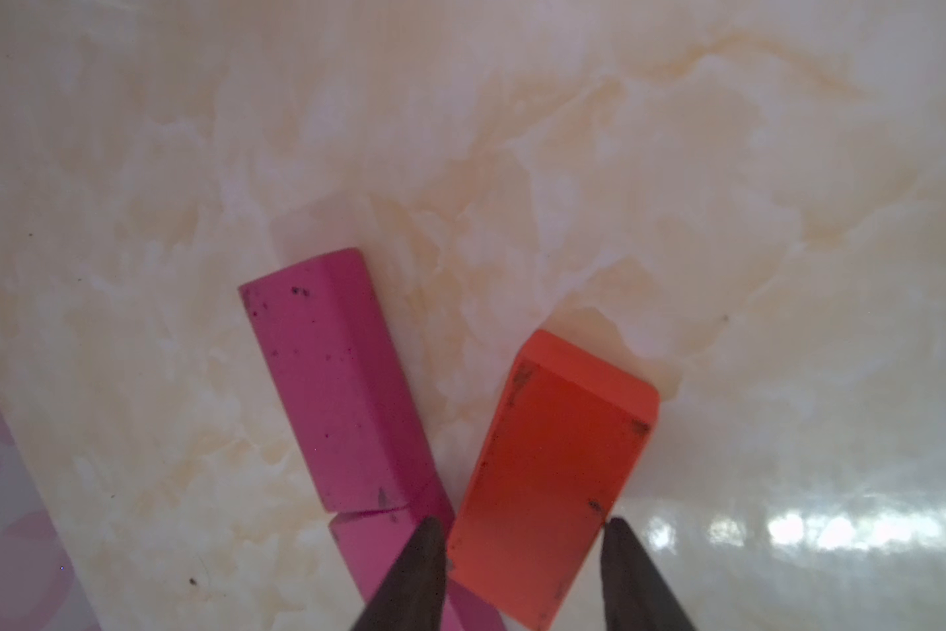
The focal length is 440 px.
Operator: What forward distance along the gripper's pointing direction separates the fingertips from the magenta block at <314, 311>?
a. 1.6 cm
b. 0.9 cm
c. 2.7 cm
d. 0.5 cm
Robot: c. 2.7 cm
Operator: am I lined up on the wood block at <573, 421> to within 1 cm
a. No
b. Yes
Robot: a. No
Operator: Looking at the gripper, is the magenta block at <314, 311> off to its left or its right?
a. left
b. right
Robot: a. left
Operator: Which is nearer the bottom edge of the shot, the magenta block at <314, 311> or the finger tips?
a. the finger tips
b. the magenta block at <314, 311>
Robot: a. the finger tips
